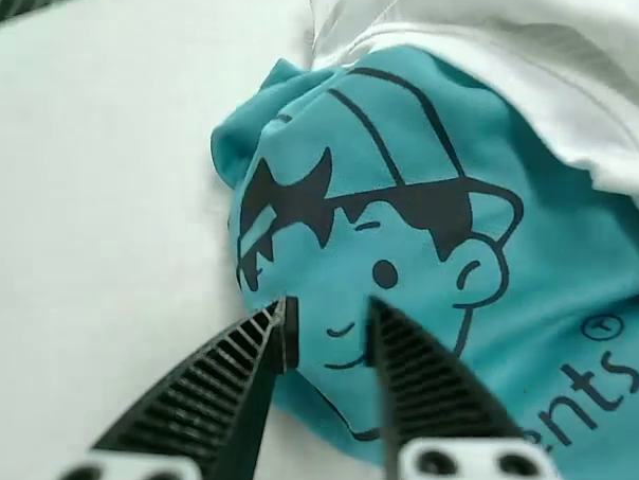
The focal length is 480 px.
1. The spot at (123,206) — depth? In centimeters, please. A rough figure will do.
29 cm.
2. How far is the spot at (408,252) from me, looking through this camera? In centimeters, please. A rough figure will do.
I'd say 16 cm.
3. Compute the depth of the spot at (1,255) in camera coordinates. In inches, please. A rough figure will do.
Close to 12 in.
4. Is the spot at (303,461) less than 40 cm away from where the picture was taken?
yep
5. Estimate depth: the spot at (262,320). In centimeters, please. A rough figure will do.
Roughly 12 cm from the viewpoint.
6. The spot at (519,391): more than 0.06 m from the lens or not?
yep
